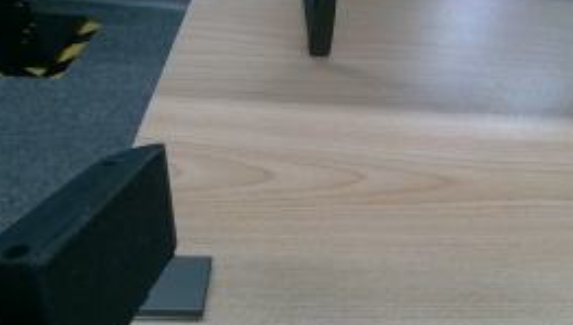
### What is the depth value of the wooden table located at (447, 164)? Roughly is fine.
22 cm

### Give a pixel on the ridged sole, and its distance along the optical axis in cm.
Not in frame

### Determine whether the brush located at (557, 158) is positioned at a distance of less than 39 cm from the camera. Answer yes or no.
Brush not visible

### What's the distance from my viewpoint to the surface at (103, 136)? Roughly is fine.
122 cm

### Give the 3D distance separating the surface at (118, 27) and the surface at (539, 147). Roughly is fine.
166 cm

